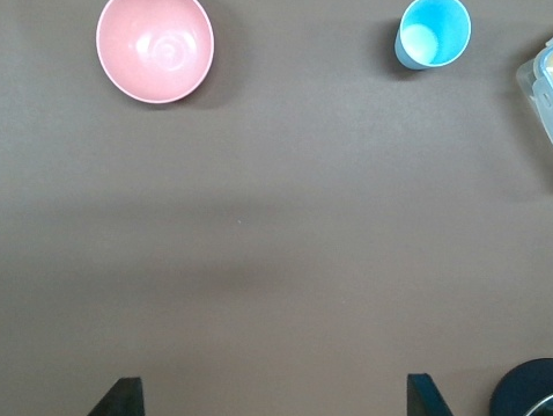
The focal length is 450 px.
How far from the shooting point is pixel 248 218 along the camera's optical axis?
59.4 cm

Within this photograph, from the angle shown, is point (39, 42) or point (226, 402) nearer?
point (39, 42)

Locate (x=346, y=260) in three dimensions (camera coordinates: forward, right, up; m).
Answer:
(0.592, 0.094, -0.070)

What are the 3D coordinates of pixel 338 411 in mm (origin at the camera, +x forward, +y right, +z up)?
(623, 88, -289)

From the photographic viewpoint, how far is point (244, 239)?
598mm

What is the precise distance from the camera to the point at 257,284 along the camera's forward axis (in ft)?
1.985

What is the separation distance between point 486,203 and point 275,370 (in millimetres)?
364

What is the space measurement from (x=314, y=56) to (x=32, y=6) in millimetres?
354

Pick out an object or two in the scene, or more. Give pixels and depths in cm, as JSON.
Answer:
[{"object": "pink bowl", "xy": [155, 41], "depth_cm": 55.9}, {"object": "blue cup", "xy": [434, 31], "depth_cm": 53.5}]

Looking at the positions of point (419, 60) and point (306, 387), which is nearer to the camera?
point (419, 60)

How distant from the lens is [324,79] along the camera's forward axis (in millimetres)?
563

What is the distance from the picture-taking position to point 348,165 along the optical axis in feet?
1.886

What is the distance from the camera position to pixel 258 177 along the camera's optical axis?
585mm

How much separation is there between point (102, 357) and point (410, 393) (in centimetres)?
59.3

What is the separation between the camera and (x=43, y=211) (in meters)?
0.612

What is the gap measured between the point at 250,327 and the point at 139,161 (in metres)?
0.265

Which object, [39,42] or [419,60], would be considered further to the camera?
[39,42]

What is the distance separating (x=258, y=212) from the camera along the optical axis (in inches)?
23.29
